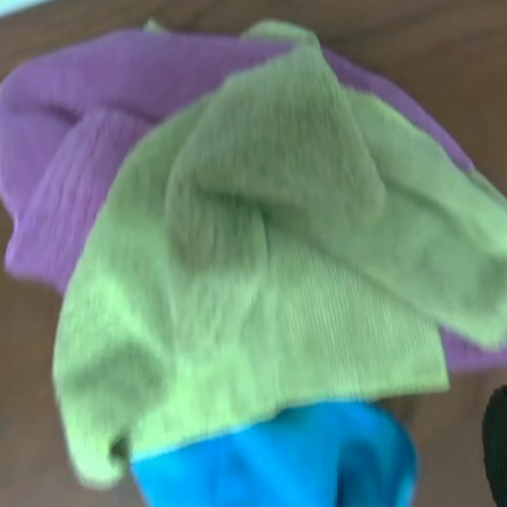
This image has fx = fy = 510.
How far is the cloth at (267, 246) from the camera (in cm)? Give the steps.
Physical span ≈ 20.8 cm
Edge pixels: (65, 303), (488, 185)
Span in pixels = √((488 - 65)² + (303 - 185)²) = 439 px
Depth = focal length × physical span / span in pixels = 510 × 20.8 / 439 = 24.2 cm
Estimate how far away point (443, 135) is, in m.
0.263
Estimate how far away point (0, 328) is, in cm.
29.0
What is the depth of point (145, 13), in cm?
33.9
